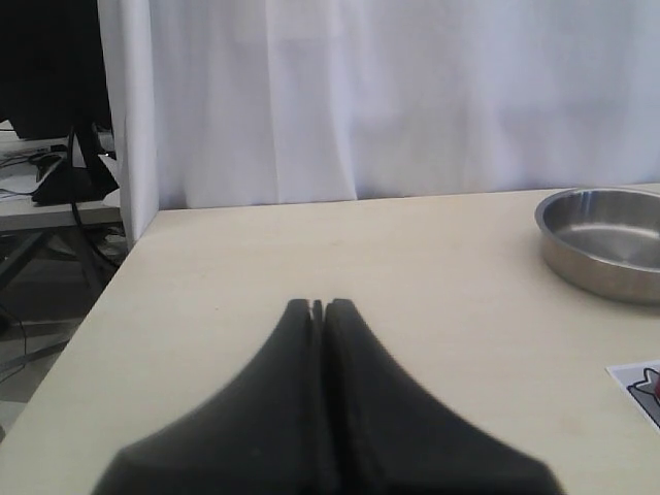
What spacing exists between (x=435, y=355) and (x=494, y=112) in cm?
37.1

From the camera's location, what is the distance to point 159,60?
63.6 cm

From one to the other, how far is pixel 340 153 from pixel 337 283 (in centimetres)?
22.1

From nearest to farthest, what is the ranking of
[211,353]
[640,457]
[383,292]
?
[640,457] < [211,353] < [383,292]

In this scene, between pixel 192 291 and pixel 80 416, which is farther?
pixel 192 291

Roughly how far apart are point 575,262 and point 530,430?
7.17 inches

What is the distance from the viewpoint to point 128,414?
0.39m

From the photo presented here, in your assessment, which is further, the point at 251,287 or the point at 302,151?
the point at 302,151

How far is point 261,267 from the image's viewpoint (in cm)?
56.6

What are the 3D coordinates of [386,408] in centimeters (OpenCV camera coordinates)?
(0.8, 2.6, 7.3)

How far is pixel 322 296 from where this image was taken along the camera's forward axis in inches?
20.15

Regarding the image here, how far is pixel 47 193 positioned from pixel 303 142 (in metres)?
0.51

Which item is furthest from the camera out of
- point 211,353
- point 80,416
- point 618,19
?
point 618,19

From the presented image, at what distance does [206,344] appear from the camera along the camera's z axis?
0.45 metres

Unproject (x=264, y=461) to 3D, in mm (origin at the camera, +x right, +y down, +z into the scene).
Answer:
(-7, 25, 54)

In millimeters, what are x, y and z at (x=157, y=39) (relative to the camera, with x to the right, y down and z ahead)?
(-209, -226, 626)

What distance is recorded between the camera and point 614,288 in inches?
17.28

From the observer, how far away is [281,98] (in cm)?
64.5

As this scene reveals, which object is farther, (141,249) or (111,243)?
(111,243)

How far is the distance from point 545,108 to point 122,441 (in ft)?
1.96

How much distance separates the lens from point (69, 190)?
34.93 inches

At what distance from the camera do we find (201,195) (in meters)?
0.72

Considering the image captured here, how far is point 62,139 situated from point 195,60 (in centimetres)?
58.6
